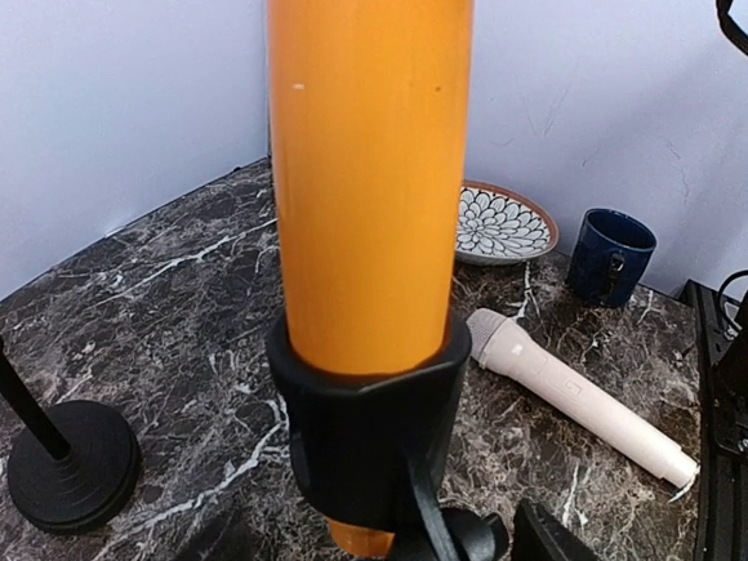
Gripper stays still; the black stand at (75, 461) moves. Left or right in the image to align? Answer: right
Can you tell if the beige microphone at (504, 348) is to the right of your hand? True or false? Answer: True
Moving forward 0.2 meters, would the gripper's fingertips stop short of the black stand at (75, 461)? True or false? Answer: False
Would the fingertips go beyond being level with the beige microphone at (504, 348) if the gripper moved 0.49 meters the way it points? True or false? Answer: True
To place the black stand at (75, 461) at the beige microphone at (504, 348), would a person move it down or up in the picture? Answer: up
